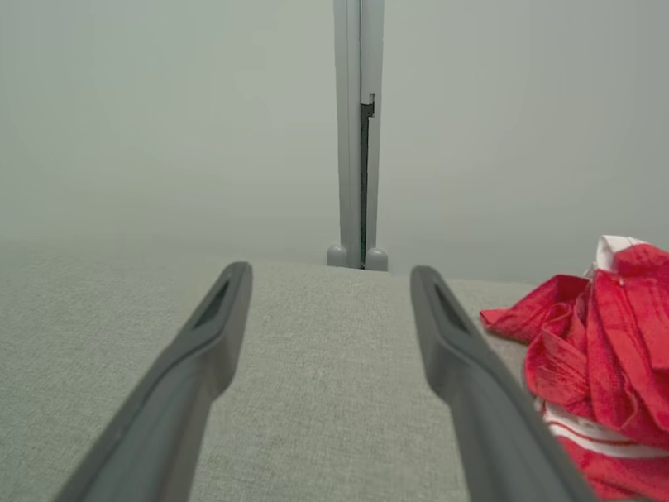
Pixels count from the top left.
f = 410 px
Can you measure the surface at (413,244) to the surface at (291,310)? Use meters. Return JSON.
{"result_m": 0.392}

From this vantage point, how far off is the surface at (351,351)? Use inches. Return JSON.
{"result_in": 12.0}

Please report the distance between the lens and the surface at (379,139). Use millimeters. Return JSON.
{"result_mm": 628}

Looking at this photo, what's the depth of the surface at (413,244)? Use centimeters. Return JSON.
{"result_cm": 70.1}

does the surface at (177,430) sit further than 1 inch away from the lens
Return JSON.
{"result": true}

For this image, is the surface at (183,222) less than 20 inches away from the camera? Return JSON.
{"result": false}

